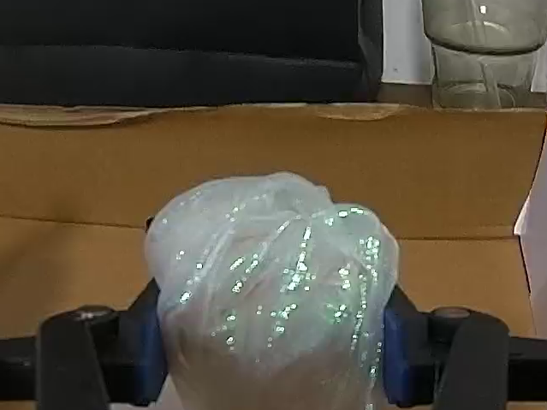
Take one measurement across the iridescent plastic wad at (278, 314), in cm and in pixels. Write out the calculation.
Physical size ≈ 4.2 cm
Opposite edges: (159, 314), (382, 314)
Size in pixels = 382 − 159 = 223 px
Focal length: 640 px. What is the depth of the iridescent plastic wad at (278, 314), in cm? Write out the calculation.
Distance from the camera = focal length × physical size ÷ size in pixels = 640 × 4.2 ÷ 223 = 12.1 cm
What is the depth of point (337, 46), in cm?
32.2
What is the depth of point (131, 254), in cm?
30.1
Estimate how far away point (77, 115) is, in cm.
29.0
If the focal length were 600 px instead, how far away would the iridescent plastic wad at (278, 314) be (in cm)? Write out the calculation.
Distance from the camera = focal length × physical size ÷ size in pixels = 600 × 4.2 ÷ 223 = 11.3 cm
